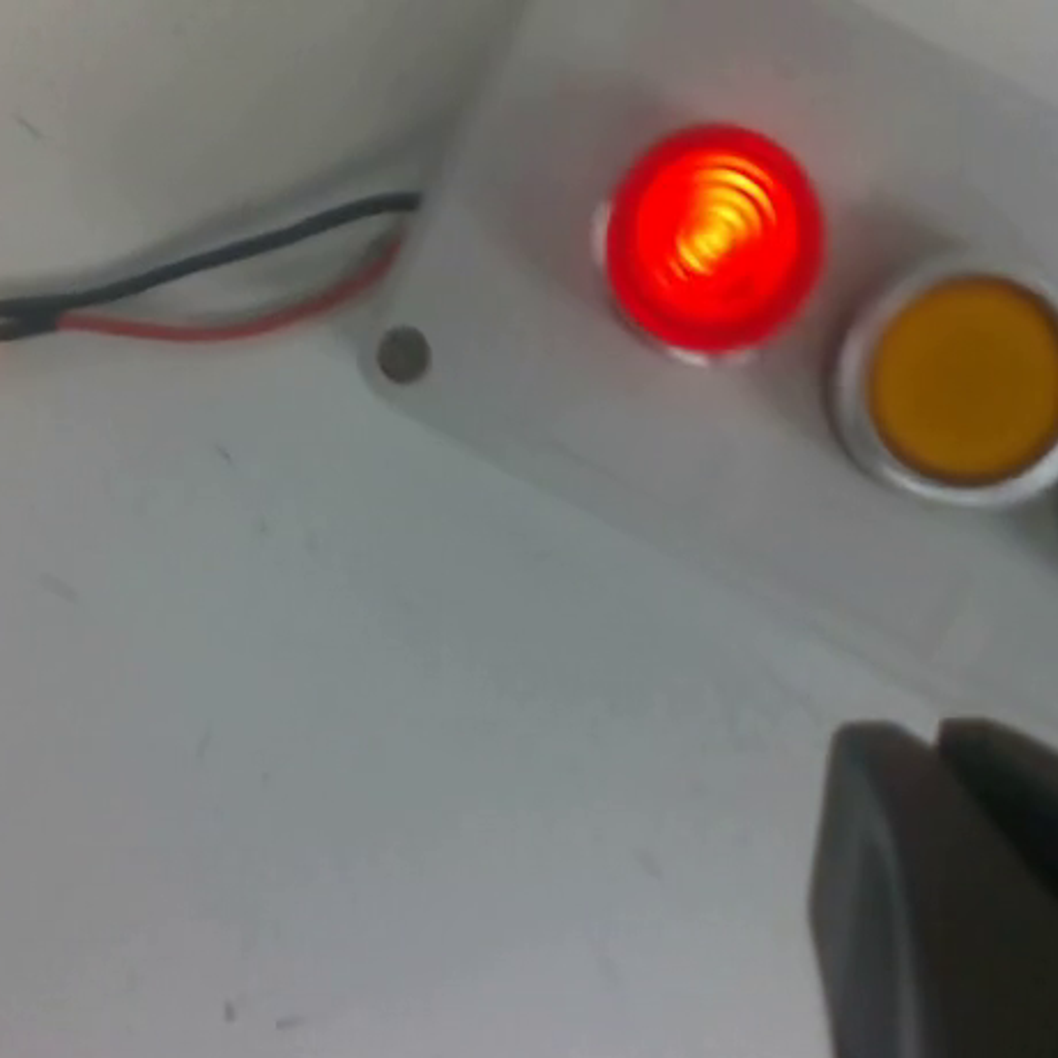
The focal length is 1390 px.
Input: From this photo, how wide is the switch at column 718, row 238? Measure in millimeters. Number only.
Output: 28
Input: Camera distance of the orange button at column 971, row 380? Measure in millimeters. Number only.
Output: 184
